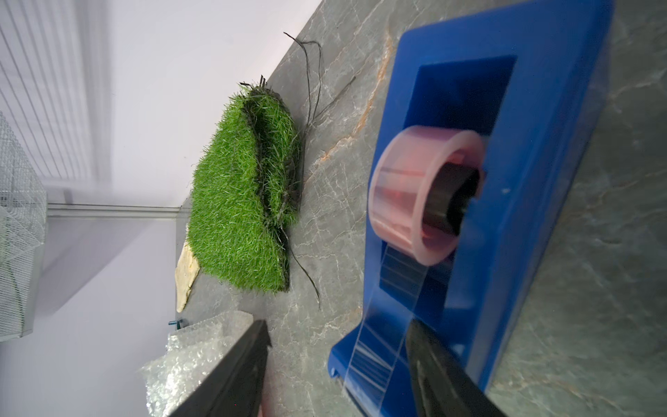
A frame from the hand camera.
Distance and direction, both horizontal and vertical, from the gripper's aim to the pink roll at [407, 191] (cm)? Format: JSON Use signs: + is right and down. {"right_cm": 2.2, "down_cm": -5.9}
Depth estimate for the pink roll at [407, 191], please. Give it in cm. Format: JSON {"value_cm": 7.1}
